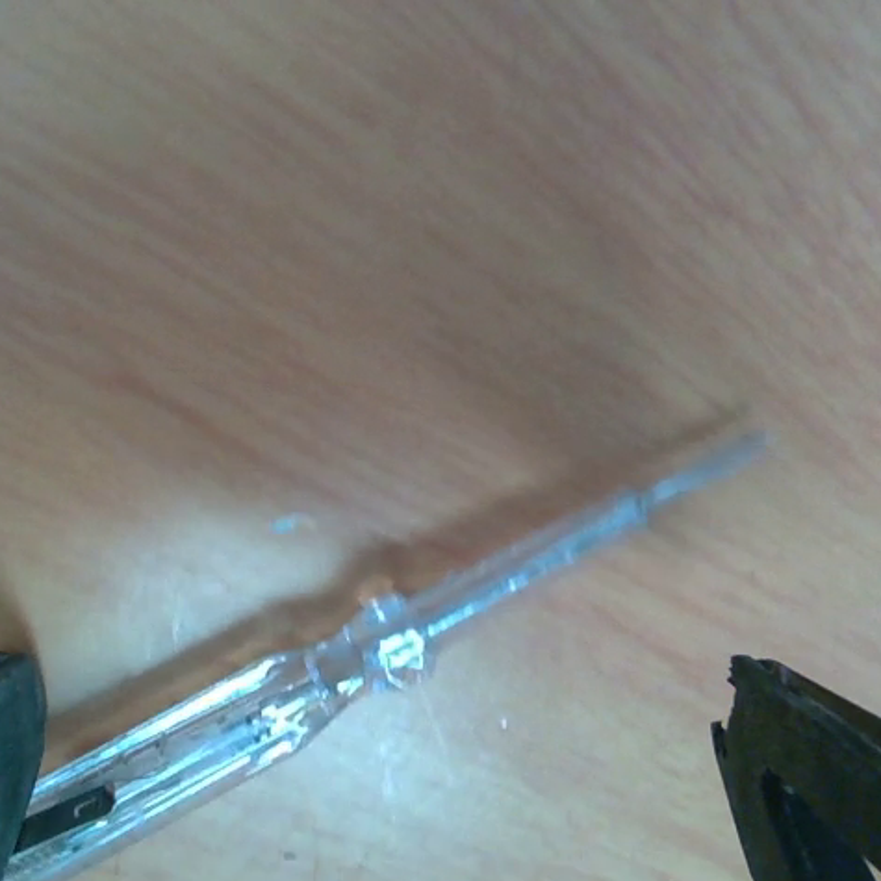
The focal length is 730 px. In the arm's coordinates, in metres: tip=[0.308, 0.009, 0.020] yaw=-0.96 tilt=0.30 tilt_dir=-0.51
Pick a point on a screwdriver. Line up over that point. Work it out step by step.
Screwdriver: at (255, 718)
Where the gripper would land: (357, 644)
Error right in the image ≈ -0.015 m
Error up in the image ≈ -0.010 m
Image right, in the arm's axes = (cos(yaw), sin(yaw)) = (cos(-0.96), sin(-0.96)) = (0.574, -0.819)
Image up, in the arm's axes = (-sin(yaw), cos(yaw)) = (0.819, 0.574)
Move = error right * image right + error up * image up = -0.015 * (0.574, -0.819) + (-0.010) * (0.819, 0.574) = (-0.017, 0.007) m
Goal = tip + move = (0.308, 0.009) + (-0.017, 0.007) = (0.291, 0.016) m
Length of the move = sqrt((-0.017)^2 + 0.007^2) = 0.018 m
Already lined up (within 0.02 m)? 0.018 < 0.02, so yes
